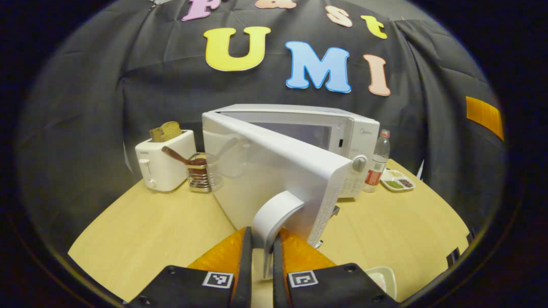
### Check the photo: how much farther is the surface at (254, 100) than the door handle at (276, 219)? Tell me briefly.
Approximately 68.6 centimetres.

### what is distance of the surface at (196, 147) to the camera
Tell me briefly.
79.6 centimetres, roughly.

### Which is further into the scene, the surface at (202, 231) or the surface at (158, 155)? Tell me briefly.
I'd go with the surface at (158, 155).

